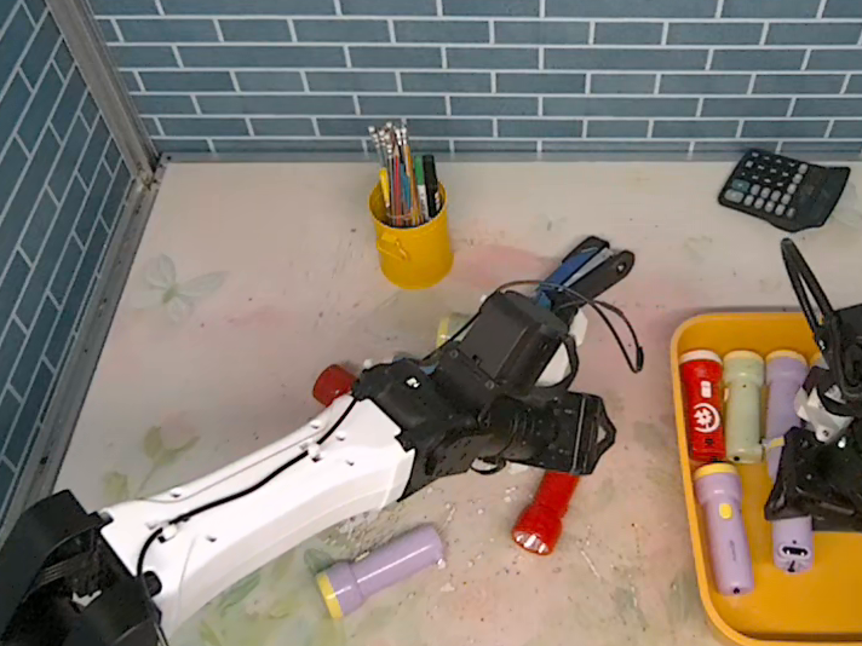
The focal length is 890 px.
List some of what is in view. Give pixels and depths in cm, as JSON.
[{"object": "green flashlight", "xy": [745, 371], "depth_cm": 98.2}, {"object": "red flashlight with white logo", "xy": [701, 374], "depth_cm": 98.7}, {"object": "yellow pen holder cup", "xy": [418, 258], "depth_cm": 105.3}, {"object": "black desk calculator", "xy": [789, 195], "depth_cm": 117.5}, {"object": "pens in cup", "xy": [409, 191], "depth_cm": 105.3}]
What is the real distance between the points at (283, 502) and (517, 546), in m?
0.435
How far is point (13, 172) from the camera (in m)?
0.983
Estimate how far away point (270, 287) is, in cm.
110.0
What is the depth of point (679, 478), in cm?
86.6
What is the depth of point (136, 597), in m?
0.420
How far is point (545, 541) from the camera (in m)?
0.873
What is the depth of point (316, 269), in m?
1.125
